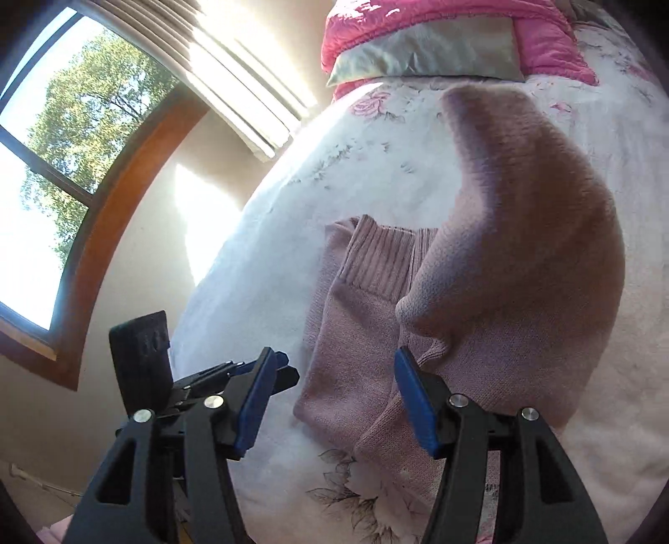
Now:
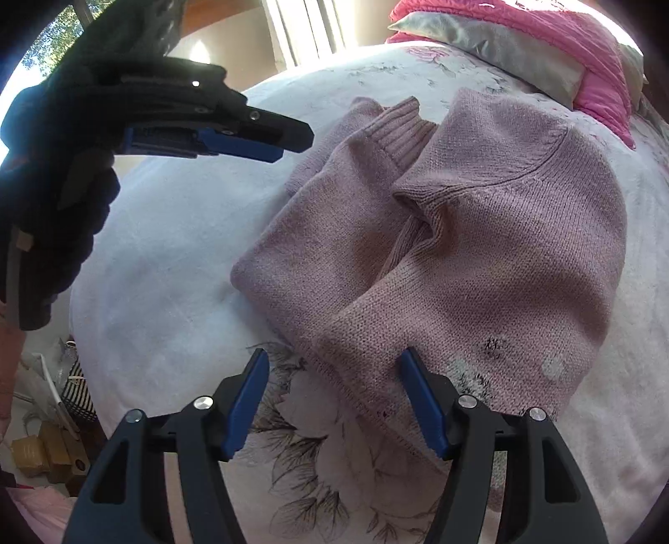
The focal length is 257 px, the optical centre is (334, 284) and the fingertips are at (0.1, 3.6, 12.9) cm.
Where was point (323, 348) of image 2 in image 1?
[361, 454]
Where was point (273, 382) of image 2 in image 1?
[340, 472]
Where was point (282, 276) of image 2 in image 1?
[326, 413]
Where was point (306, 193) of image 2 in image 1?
[320, 352]
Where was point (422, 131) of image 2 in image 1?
[387, 243]
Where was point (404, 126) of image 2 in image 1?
[369, 250]
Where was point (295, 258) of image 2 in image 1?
[331, 400]
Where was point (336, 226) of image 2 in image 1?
[351, 368]
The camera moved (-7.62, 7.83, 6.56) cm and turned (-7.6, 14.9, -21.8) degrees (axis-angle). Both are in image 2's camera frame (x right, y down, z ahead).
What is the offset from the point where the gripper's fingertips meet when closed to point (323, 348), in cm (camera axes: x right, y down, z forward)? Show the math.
Same point in image 1: (361, 454)
Lens distortion: too large to triangulate
Estimated depth ≈ 12.5 cm
Right of the camera = (x - centre x) · depth / focal length = (323 - 334) · 12.5 / 257 = -0.5 cm
Down from the camera = (y - centre y) · depth / focal length = (348 - 284) · 12.5 / 257 = 3.1 cm
Offset = (right, down, depth) - fingertips = (-0.5, 3.1, 12.5) - (0.1, 3.6, 12.9) = (-0.6, -0.5, -0.4) cm
Between the fingers? yes
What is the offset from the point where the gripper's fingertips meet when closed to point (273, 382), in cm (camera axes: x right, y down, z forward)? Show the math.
Same point in image 1: (340, 472)
Lens distortion: too large to triangulate
Estimated depth ≈ 14.7 cm
Right of the camera ≈ -3.7 cm
Down from the camera ≈ 6.0 cm
Offset = (right, down, depth) - fingertips = (-3.7, 6.0, 14.7) - (0.1, 3.6, 12.9) = (-3.8, 2.4, 1.8) cm
Between the fingers? no
